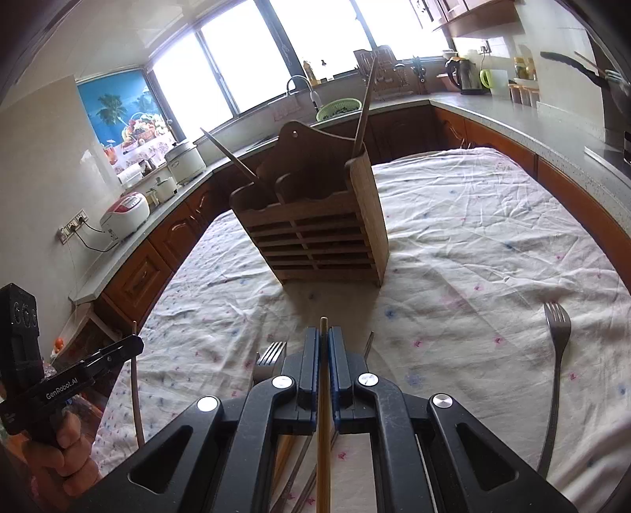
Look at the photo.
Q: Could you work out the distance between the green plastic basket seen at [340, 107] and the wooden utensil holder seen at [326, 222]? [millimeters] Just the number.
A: 1562
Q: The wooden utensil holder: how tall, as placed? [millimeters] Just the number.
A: 164
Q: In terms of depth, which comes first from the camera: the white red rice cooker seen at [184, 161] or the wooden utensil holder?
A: wooden utensil holder
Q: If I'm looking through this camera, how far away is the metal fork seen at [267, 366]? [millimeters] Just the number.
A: 238
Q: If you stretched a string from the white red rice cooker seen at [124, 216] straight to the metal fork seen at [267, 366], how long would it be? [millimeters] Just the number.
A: 1300
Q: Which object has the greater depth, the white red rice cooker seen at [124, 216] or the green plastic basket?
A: green plastic basket
